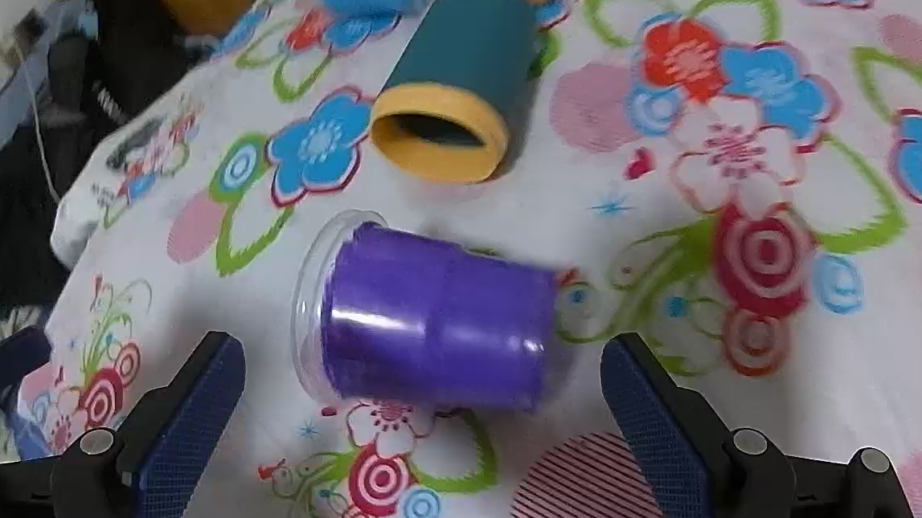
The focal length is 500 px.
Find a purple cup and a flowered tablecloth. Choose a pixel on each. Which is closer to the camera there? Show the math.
Purple cup: at (434, 322), depth ≈ 15.5 cm
Flowered tablecloth: at (828, 378), depth ≈ 13.3 cm
Depths: 13.3 < 15.5
Closer to the camera: flowered tablecloth
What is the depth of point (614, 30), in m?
0.270
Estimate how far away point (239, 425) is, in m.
0.222
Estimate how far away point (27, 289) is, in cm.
84.5
